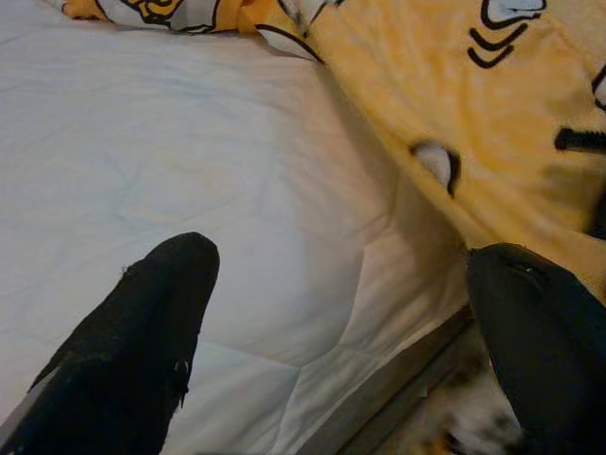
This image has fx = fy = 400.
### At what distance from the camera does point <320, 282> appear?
roughly 30.6 cm

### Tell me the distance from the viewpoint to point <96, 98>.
roughly 44.3 cm

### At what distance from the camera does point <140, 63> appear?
roughly 48.6 cm

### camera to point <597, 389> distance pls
roughly 6.0 cm

